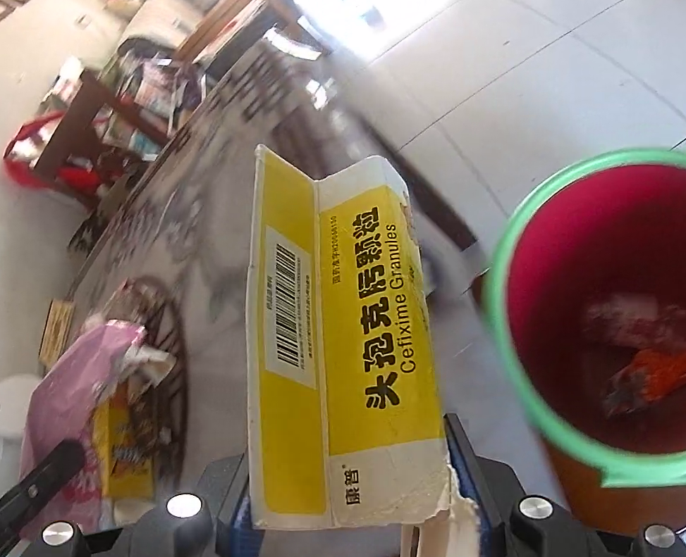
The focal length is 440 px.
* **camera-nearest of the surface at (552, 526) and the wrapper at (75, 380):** The surface at (552, 526).
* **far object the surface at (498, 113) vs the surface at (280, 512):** The surface at (498, 113).
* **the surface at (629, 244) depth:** 14.0in.
